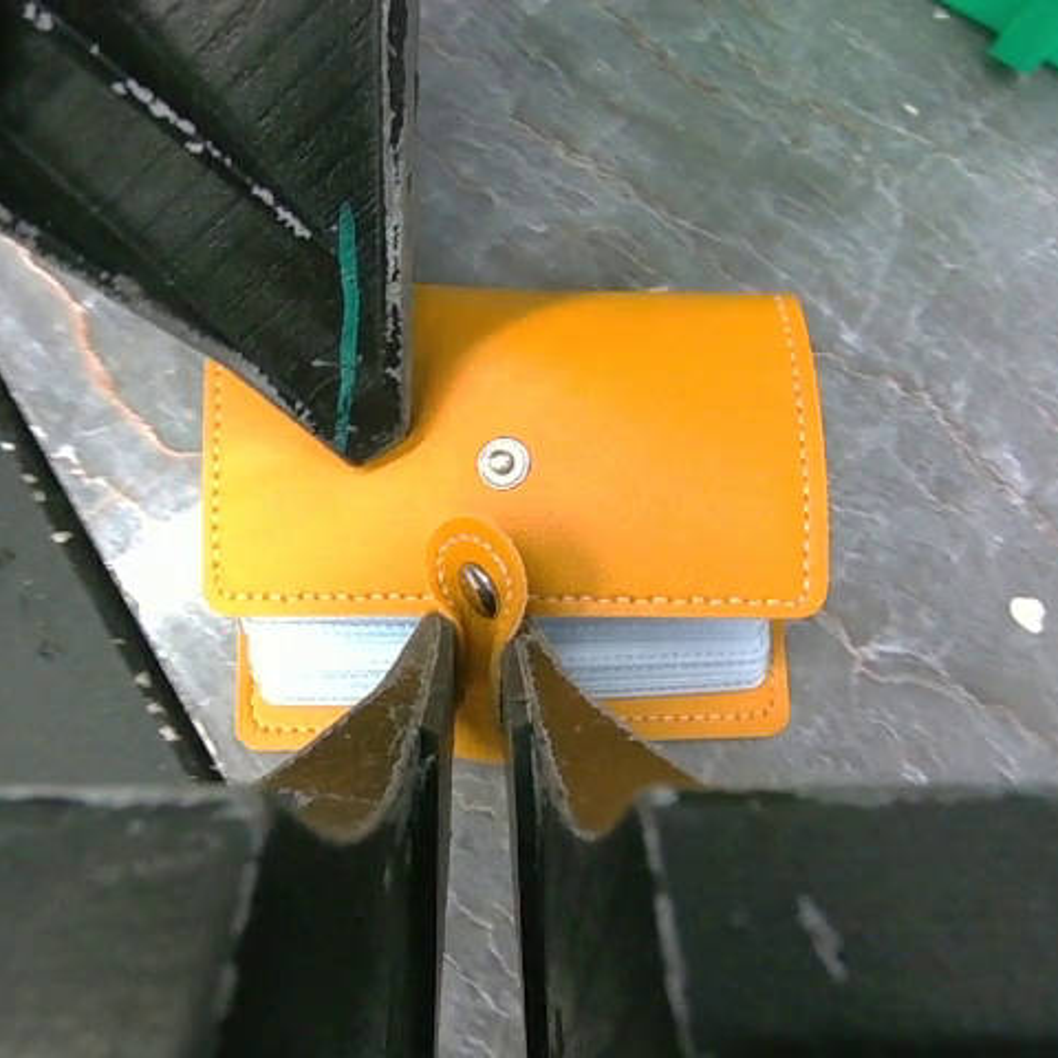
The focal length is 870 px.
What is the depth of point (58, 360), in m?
0.174
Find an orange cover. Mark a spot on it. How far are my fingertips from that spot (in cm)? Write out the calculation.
Where the fingertips would meet: at (475, 634), depth: about 14.9 cm
Orange cover: at (660, 408), depth: about 14.4 cm
Forward = object depth - fingertip depth = 14.4 - 14.9 = -0.5 cm
Right of the fingertips: about 3.1 cm
Down from the fingertips: about -3.8 cm
Distance = sqrt(forward^2 + right^2 + down^2) = sqrt((-0.5)^2 + 3.1^2 + (-3.8)^2) = 4.9 cm
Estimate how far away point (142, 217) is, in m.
0.112
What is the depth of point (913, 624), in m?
0.170
